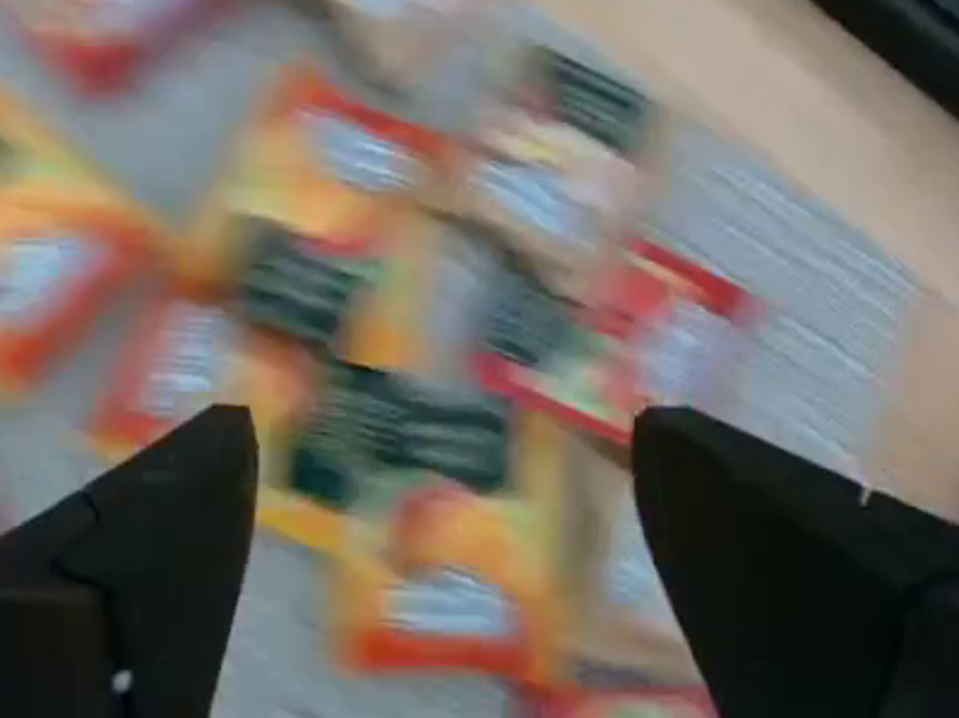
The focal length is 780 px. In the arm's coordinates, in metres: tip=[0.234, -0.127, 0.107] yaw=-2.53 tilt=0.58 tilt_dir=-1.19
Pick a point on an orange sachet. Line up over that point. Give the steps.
Orange sachet: pixel (390, 419)
Going straight down, the gripper lands at: (349, 436)
Error right in the image ≈ 0.012 m
Error up in the image ≈ 0.005 m
Image right, in the arm's axes = (cos(yaw), sin(yaw)) = (cos(-2.53), sin(-2.53)) = (-0.819, -0.574)
Image up, in the arm's axes = (-sin(yaw), cos(yaw)) = (0.574, -0.819)
Move = error right × image right + error up × image up = 0.012 × (-0.819, -0.574) + 0.005 × (0.574, -0.819) = (-0.007, -0.011) m
New position = tip + move = (0.234, -0.127) + (-0.007, -0.011) = (0.227, -0.138) m
Distance to move = √((-0.007)² + (-0.011)²) = 0.013 m
Lined up before the move (within 0.02 m)? 0.013 < 0.02, so yes
